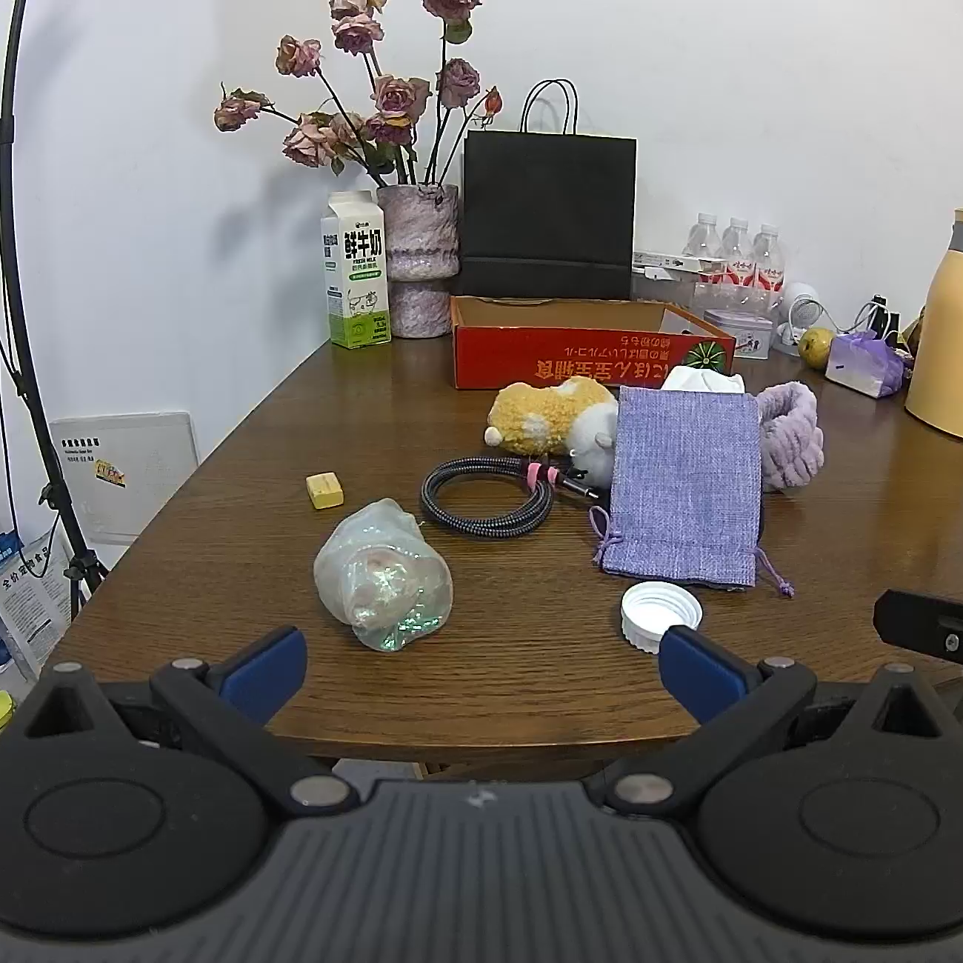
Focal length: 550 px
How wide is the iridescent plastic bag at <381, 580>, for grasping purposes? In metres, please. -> About 0.054m
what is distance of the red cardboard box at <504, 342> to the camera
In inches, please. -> About 22.6in
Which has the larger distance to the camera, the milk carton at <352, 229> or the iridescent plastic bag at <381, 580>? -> The milk carton
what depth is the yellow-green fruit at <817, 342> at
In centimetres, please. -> About 74.6cm
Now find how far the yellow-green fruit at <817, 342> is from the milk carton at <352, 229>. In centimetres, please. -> About 73.4cm
